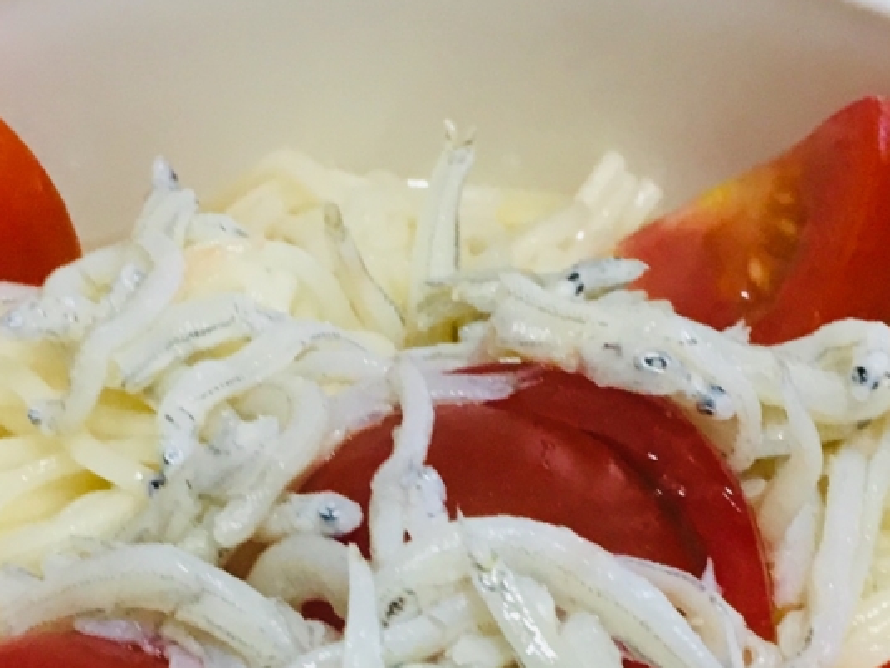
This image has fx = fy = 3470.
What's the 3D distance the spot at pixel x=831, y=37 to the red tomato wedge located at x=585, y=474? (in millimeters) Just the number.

46

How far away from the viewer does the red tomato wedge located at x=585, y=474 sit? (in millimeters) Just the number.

255

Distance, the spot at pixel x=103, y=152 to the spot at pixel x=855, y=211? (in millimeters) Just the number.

64

